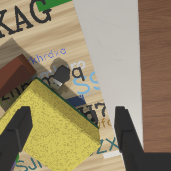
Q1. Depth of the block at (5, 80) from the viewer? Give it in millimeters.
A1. 217

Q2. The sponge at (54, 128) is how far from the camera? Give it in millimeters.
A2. 215

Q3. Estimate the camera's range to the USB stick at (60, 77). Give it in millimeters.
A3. 224

